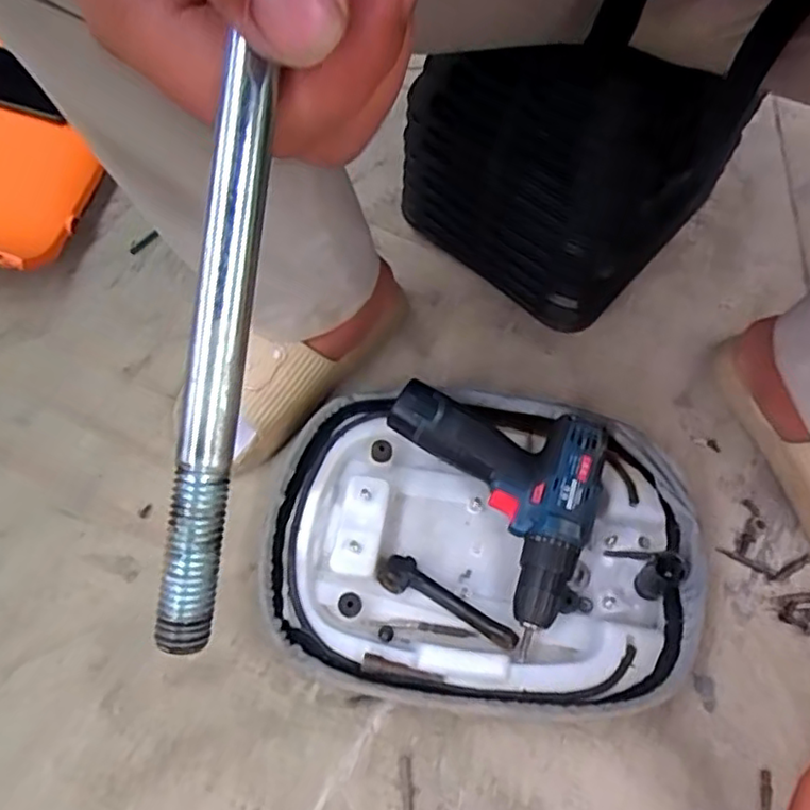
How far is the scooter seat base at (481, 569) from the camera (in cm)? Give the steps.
Edge pixels: (259, 571), (706, 569)
Actual size ~ 38.3 cm
Apparent size = sqrt((706 - 259)**2 + (571 - 569)**2) = 447 px
Focal length ~ 680 px
Distance from the camera = focal length * actual size / apparent size = 680 * 38.3 / 447 = 58.3 cm
